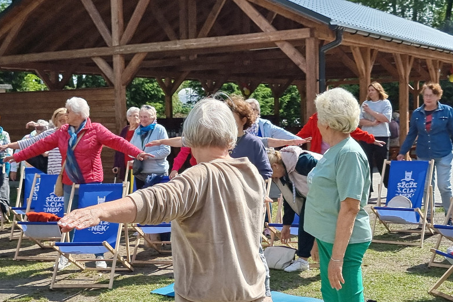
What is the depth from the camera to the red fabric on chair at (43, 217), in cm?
621.1
